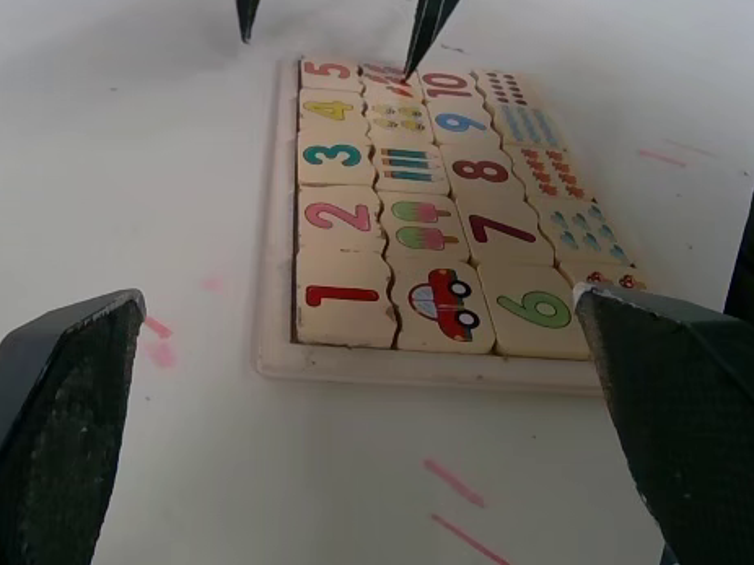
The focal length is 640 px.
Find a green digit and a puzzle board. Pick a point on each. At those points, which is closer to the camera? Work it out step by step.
Green digit: at (534, 300), depth ≈ 19.1 cm
Puzzle board: at (437, 225), depth ≈ 21.4 cm
Comparison: 19.1 < 21.4
Closer: green digit
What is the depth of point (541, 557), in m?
0.137
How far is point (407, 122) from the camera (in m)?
0.270
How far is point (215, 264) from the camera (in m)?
0.197
